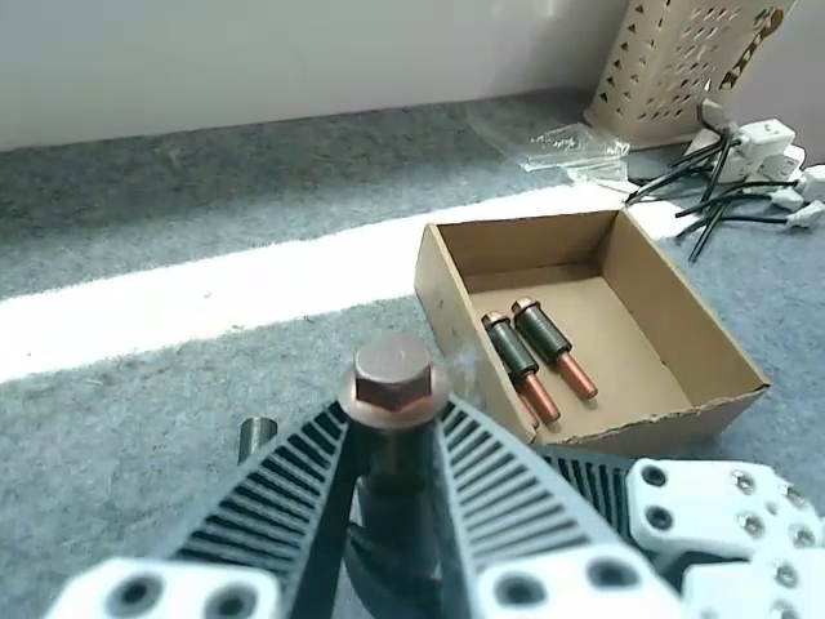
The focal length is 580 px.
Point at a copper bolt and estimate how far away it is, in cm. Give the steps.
Pixel: (531, 386)
Edges: (524, 377), (555, 422)
Size in the image = √((555 − 524)² + (422 − 377)²) = 55 px
Physical size ≈ 3.1 cm
Distance = focal length × physical size / size in the image = 580 × 3.1 / 55 = 32.7 cm
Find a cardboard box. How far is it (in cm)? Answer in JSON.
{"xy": [674, 379], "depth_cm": 37.2}
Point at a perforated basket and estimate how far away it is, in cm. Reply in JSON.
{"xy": [677, 48], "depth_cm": 49.8}
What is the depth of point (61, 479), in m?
0.264
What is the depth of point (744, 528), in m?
0.117
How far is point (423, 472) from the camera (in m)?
0.116
